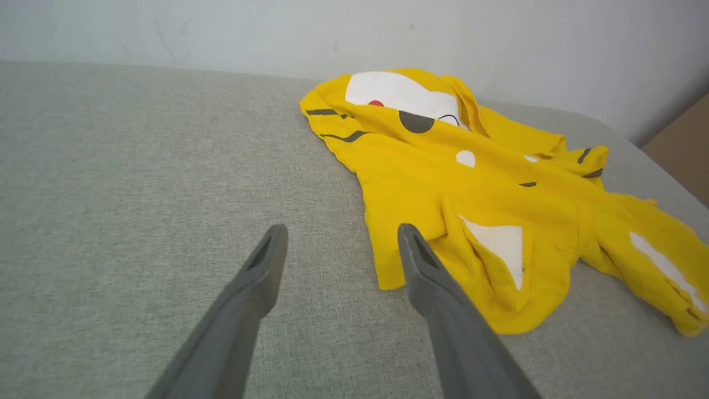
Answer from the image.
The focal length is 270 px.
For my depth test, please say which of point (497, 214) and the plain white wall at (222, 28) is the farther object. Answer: The plain white wall at (222, 28).
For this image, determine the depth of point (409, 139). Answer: Approximately 246 mm.
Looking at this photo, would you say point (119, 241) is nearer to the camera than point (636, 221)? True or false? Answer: True.
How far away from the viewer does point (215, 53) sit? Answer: Approximately 428 mm.
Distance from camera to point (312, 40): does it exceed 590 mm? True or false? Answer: False.
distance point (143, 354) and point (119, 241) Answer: Approximately 66 mm.
